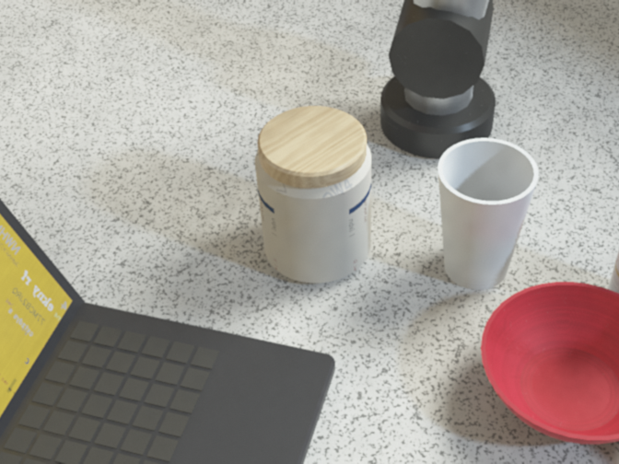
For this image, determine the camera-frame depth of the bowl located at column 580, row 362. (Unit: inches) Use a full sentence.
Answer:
Along the camera's viewing axis, the bowl located at column 580, row 362 is 25.3in out.
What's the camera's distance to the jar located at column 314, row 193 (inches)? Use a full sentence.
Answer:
The camera sees the jar located at column 314, row 193 at a depth of 25.2in.
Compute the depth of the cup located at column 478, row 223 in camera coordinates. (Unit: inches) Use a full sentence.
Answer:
From the viewpoint of this photo, the cup located at column 478, row 223 is 25.1in away.
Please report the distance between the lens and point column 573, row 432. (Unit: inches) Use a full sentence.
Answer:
The estimated depth of point column 573, row 432 from the camera is 23.7in.
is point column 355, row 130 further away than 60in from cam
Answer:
No.
